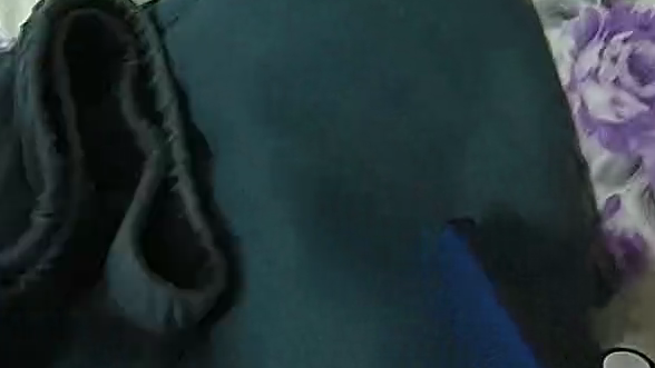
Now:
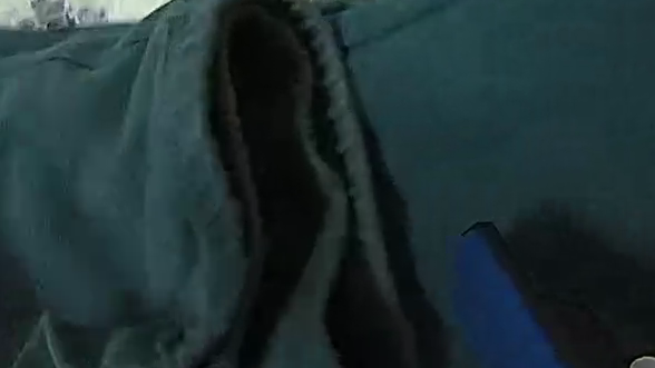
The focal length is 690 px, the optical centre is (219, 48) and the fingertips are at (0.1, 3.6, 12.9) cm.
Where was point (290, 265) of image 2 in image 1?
[119, 208]
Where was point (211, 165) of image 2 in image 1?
[41, 132]
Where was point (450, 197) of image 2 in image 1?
[242, 135]
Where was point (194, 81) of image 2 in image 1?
[29, 69]
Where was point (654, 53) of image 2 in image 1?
out of view
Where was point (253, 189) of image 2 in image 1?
[79, 148]
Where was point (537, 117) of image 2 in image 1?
[290, 56]
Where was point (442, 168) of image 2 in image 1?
[234, 112]
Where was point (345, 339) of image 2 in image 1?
[160, 262]
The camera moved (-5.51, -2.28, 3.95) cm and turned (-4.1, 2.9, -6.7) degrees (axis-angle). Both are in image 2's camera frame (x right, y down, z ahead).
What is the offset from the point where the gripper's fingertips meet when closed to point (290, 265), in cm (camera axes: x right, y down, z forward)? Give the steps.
Same point in image 1: (119, 208)
Lens distortion: small
Without the rotation = (119, 208) rotated by (4.1, -2.9, 6.7) degrees = (70, 143)
Parallax in x = 70 − 290 = -220 px
Pixels from centre = 70 − 219 = -149 px
Depth = (focal length × move right − pixels from centre × move ahead) / parallax = (690 × (-5.51) − (-149) × 3.95) / (-220) = (-3801.9 − (-588.55)) / (-220) = -3213.35 / (-220) = 14.6 cm
Right of the camera ≈ 1.6 cm
Down from the camera ≈ 4.8 cm
Offset = (right, down, depth) − fingertips = (1.6, 4.8, 14.6) − (0.1, 3.6, 12.9) = (1.5, 1.2, 1.7) cm
Would closing now pinch that exact spot? maybe
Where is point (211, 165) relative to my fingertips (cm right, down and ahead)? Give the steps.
Same point in image 1: (41, 132)
Lens distortion: small
Without the rotation = (41, 132) rotated by (4.1, -2.9, 6.7) degrees = (-2, 60)
Parallax in x = -2 − 211 = -213 px
Pixels from centre = -2 − 219 = -221 px
Depth = (focal length × move right − pixels from centre × move ahead) / parallax = (690 × (-5.51) − (-221) × 3.95) / (-213) = (-3801.9 − (-872.95)) / (-213) = -2928.95 / (-213) = 13.8 cm
Right of the camera = (x − centre x) × depth / focal length = (211 − 219) × 13.8 / 690 = -0.2 cm
Down from the camera = (y − centre y) × depth / focal length = (165 − 48) × 13.8 / 690 = 2.3 cm
Offset = (right, down, depth) − fingertips = (-0.2, 2.3, 13.8) − (0.1, 3.6, 12.9) = (-0.3, -1.3, 0.9) cm
Would closing now pinch that exact spot? maybe
